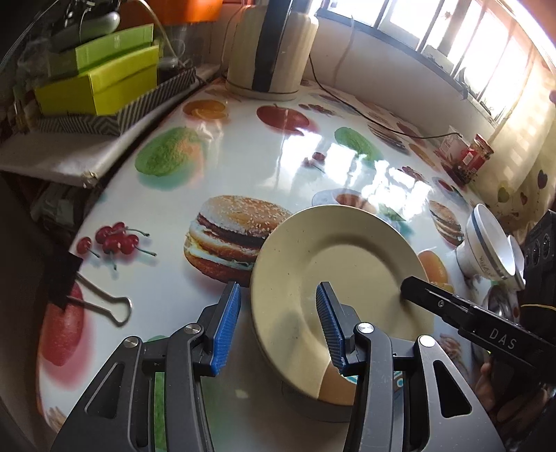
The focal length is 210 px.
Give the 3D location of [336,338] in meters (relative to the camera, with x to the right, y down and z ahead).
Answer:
(0.024, 0.041, 0.074)

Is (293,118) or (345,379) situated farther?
(293,118)

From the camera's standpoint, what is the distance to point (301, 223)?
0.492 ft

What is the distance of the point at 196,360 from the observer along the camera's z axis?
0.064 meters

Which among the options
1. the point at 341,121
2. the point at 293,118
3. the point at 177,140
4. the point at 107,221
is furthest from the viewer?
the point at 341,121

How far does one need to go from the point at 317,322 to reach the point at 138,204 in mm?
177

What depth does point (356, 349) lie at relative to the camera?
0.068m

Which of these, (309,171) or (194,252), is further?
(309,171)

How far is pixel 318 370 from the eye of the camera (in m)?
0.101

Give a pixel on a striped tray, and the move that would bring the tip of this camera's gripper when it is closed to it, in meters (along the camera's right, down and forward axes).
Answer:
(131, 119), offset (-0.204, -0.195, 0.086)

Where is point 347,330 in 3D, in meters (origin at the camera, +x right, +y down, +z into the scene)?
(0.028, 0.038, 0.074)

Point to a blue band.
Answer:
(487, 243)

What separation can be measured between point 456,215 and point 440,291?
10.79 inches

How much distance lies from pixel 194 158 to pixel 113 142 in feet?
0.445

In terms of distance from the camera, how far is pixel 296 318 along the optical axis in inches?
4.67

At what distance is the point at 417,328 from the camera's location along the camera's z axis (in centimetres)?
12.7

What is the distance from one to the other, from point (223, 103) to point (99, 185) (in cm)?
22.2

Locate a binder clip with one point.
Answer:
[93, 296]

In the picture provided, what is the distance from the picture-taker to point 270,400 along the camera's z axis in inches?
4.34

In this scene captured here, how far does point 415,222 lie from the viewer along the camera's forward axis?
23.3cm
